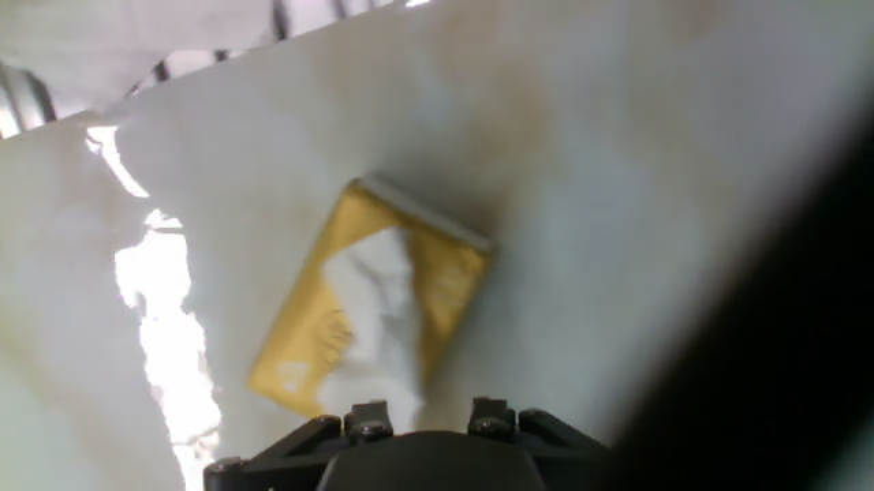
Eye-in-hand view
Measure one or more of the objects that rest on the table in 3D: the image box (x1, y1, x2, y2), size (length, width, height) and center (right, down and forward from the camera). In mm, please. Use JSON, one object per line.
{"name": "yellow tissue pack", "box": [249, 177, 496, 417], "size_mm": [134, 89, 59], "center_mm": [-35, 37, 360]}

